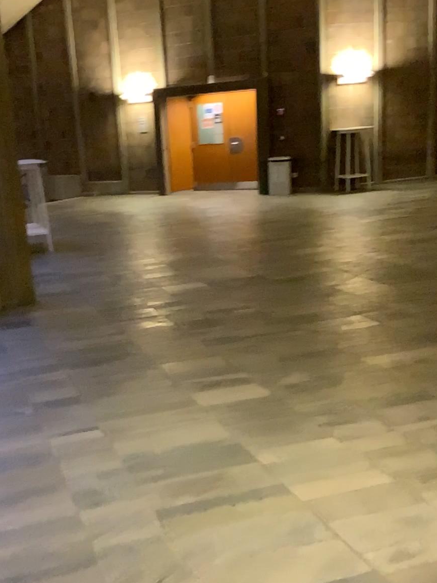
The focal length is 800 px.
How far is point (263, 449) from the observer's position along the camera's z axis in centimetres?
391

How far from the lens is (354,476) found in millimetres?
3576

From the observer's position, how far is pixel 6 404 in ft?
15.5

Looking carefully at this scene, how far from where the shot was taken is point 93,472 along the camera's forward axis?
3722 mm

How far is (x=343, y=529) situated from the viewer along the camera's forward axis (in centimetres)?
311

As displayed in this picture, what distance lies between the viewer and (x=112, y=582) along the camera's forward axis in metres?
2.81

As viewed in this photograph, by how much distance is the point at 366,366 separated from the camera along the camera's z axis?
501 cm

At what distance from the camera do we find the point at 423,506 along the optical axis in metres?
3.26

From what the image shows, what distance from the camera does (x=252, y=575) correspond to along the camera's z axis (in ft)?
9.26
